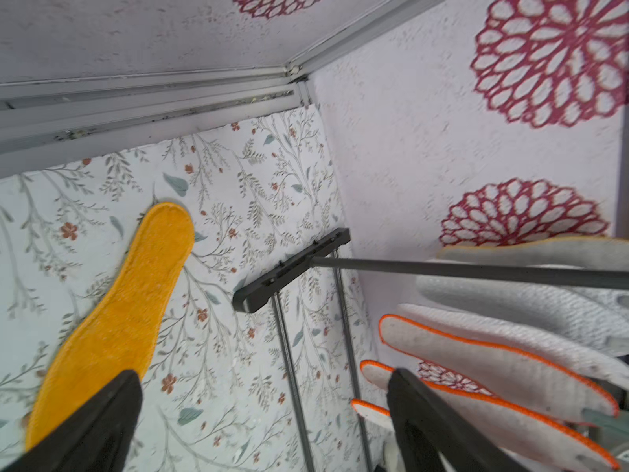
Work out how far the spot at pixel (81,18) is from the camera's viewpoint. 19.1 cm
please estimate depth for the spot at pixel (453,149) 49.9 cm
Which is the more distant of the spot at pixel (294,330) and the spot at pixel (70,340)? the spot at pixel (294,330)
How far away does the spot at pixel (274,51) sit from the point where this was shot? 40.9 cm
